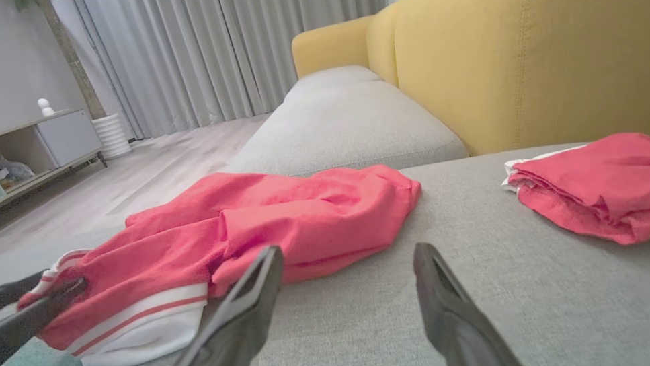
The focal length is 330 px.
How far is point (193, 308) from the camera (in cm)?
24.0
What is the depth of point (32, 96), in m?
2.517
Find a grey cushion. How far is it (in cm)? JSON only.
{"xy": [634, 324], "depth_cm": 19.6}
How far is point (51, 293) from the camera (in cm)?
23.1
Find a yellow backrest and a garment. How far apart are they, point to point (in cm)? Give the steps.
Yellow backrest: at (532, 45), depth ≈ 52.5 cm
Garment: at (171, 262), depth ≈ 24.7 cm
Gap across the image ≈ 54.2 cm
Depth gap = 52.5 − 24.7 = 27.8 cm
Total distance = √(gap across the image² + depth gap²) = √(54.2² + 27.8²) = 60.9 cm
